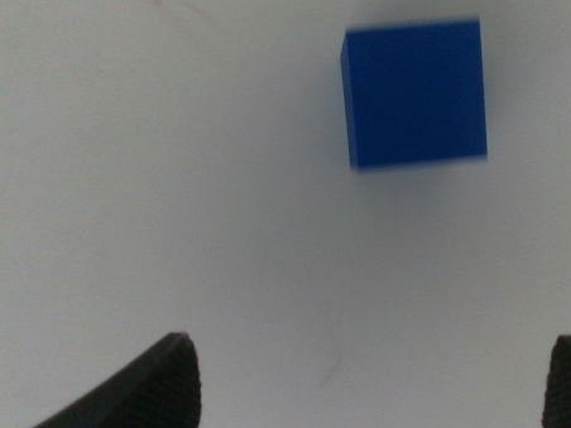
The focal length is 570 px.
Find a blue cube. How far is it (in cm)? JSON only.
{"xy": [412, 72], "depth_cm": 21.3}
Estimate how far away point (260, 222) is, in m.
0.267
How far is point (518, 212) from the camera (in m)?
0.273
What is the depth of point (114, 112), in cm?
25.8
